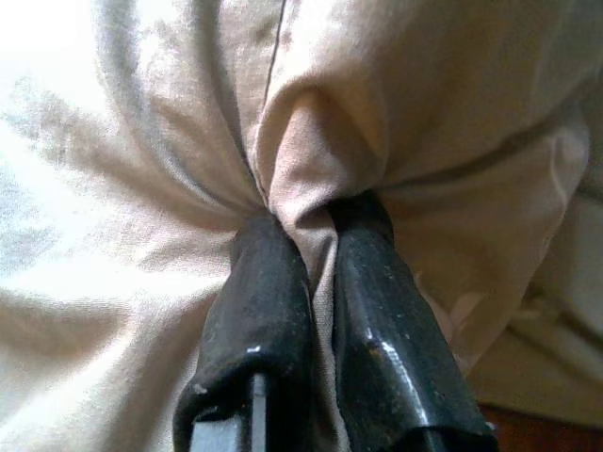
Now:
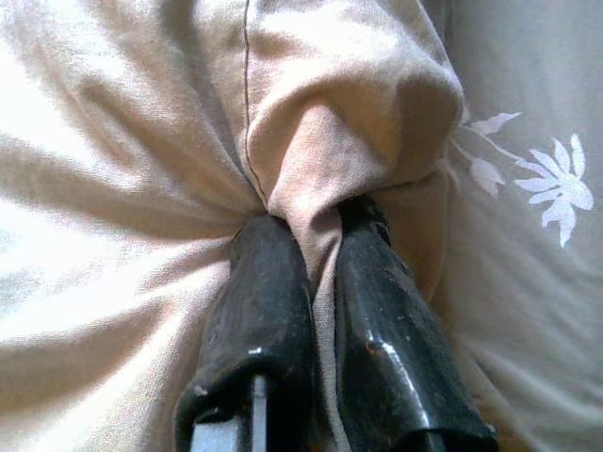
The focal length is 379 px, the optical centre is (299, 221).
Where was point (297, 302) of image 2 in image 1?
on the gripper
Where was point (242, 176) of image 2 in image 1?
moved
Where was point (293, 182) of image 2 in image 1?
moved
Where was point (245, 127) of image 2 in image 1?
moved
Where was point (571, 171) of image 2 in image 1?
out of view
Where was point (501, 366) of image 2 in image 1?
out of view
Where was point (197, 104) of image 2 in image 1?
moved
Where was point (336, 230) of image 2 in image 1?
moved
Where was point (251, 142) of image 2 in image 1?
moved
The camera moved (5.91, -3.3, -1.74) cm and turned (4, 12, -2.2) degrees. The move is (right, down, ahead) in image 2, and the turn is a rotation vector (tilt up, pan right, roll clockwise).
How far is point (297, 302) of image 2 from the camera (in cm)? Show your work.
Same point in image 1: it moves with the camera, so can't triangulate
Estimated depth: about 6.0 cm
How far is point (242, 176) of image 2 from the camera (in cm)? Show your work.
Same point in image 1: it moved, so can't triangulate
Estimated depth: about 8.7 cm
